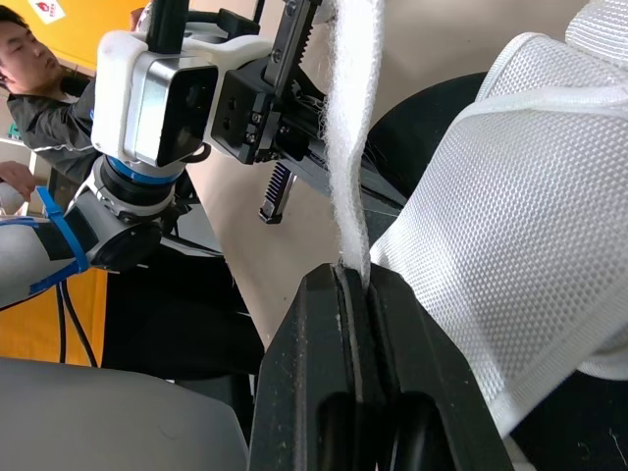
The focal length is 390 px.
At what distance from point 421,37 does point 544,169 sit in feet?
0.478

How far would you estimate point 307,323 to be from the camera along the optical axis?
0.213 feet

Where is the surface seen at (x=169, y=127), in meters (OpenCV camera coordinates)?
(-0.060, -0.045, 0.157)

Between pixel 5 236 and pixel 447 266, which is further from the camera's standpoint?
pixel 5 236

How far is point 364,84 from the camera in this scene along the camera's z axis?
0.071 meters

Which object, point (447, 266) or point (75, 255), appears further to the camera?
point (75, 255)

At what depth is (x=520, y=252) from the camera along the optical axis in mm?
100

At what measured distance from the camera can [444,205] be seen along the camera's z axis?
0.125 m

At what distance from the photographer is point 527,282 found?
3.79 inches

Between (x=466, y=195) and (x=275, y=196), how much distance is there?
134 millimetres

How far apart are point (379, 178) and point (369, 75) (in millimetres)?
104

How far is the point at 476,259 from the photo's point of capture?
0.109m

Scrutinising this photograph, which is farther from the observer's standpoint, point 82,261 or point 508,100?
point 82,261

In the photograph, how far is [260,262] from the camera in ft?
1.036

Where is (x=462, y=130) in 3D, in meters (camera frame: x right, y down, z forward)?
(0.051, -0.037, 0.132)

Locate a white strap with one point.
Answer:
(352,129)

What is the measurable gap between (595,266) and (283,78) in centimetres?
14.6

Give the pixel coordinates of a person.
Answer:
(29, 69)

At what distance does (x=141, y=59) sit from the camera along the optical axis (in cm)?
14.5
